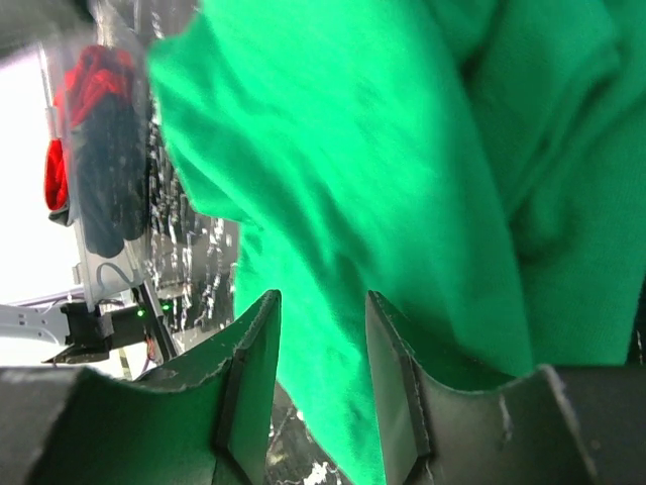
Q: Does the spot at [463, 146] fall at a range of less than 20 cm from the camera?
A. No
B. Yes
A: B. Yes
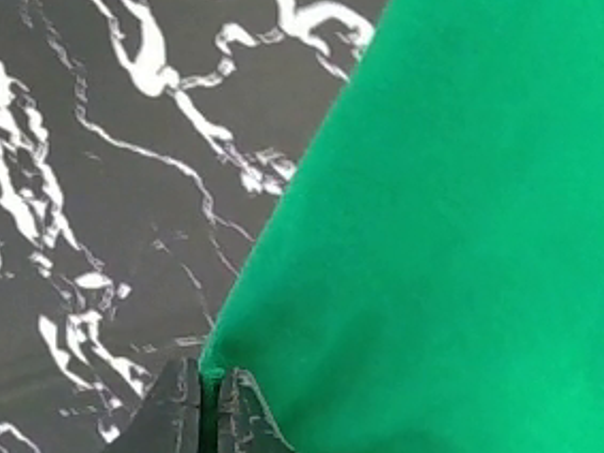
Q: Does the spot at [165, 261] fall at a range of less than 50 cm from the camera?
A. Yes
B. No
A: A. Yes
